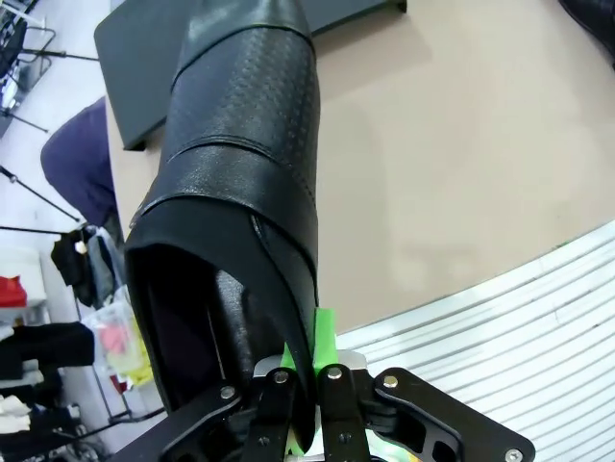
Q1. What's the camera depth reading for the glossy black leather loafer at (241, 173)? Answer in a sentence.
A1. The depth is 10.8cm.

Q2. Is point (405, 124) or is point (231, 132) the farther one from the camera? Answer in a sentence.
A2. Point (405, 124) sits farther back.

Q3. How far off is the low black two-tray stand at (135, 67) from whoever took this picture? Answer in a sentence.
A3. I'd estimate 43.8cm.

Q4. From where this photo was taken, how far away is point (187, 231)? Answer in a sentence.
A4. It's 9.5cm away.

